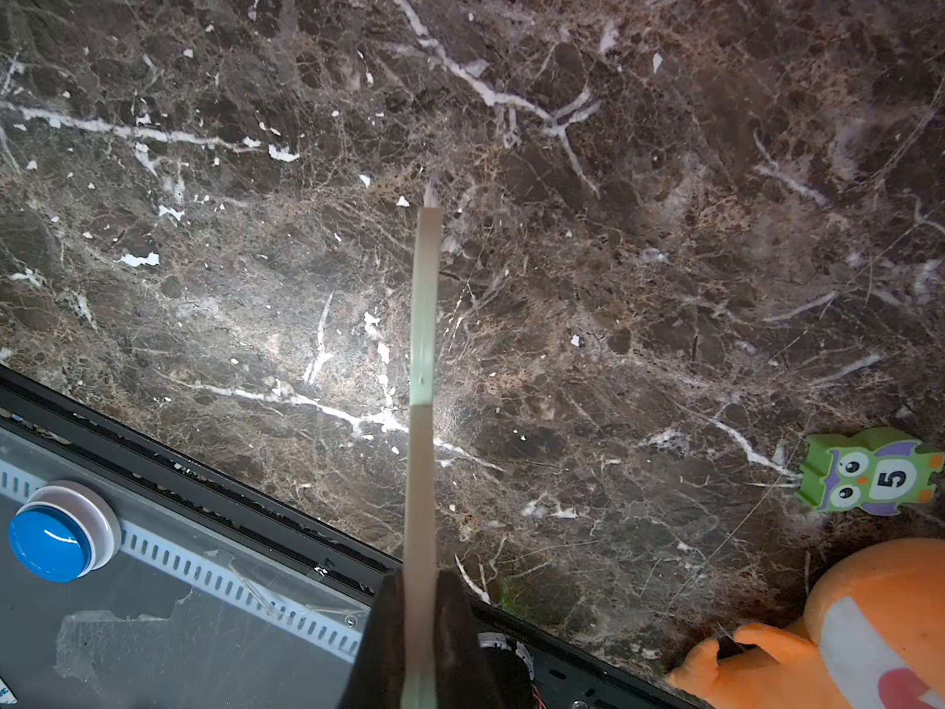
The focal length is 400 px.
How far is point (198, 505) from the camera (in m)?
0.368
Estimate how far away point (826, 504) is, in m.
0.275
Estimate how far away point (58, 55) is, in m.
0.264
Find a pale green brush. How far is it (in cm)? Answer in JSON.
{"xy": [421, 567], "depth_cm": 8.7}
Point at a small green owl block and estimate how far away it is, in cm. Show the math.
Pixel: (870, 471)
Edge pixels: (868, 512), (874, 428)
Size in pixels = sqrt((874 - 868)**2 + (512 - 428)**2) = 84 px
Actual size ~ 5.5 cm
Distance = focal length * actual size / size in pixels = 400 * 5.5 / 84 = 26.2 cm
